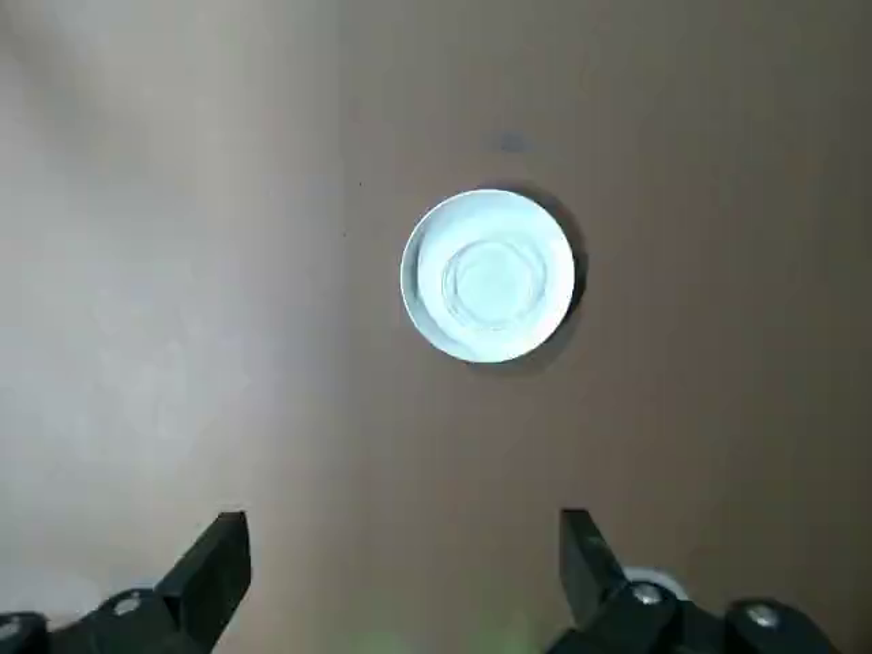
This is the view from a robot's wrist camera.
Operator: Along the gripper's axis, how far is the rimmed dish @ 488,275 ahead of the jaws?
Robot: Around 429 millimetres to go.
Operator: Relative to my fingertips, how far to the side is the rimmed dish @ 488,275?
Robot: My estimate is 62 millimetres to the right.
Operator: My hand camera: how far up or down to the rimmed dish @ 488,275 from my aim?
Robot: 64 millimetres up in the wrist view.
